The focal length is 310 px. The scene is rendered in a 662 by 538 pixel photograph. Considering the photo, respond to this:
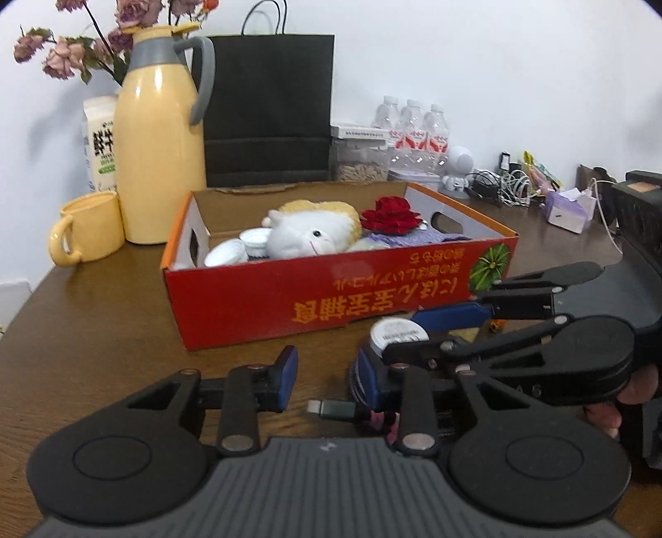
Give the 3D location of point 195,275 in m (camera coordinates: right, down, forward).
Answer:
(-0.086, -0.001, 0.186)

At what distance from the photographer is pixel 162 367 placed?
200 millimetres

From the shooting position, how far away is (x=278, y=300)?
218 millimetres

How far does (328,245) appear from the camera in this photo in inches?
9.95

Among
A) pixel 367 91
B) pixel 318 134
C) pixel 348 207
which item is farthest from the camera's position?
pixel 367 91

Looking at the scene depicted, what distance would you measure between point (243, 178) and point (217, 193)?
16.1cm

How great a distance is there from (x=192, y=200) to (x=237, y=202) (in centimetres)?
6.3

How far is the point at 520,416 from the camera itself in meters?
0.06

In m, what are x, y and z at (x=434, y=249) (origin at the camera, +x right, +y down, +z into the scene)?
(0.086, -0.022, 0.242)

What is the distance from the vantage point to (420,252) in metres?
0.24

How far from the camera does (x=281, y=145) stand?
1.685 feet

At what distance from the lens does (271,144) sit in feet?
1.67

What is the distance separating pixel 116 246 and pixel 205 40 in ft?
1.01

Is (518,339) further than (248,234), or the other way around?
(248,234)

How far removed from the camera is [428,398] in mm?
79

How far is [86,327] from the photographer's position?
22.5 cm

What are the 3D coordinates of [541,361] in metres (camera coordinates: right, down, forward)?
(0.091, 0.037, 0.106)

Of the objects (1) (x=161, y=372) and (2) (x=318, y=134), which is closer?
(1) (x=161, y=372)

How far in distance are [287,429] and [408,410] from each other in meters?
0.12

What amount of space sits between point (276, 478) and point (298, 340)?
0.623ft

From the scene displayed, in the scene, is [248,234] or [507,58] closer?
[248,234]

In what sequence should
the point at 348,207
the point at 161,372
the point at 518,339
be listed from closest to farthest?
the point at 518,339
the point at 161,372
the point at 348,207

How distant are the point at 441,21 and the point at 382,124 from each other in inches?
14.03
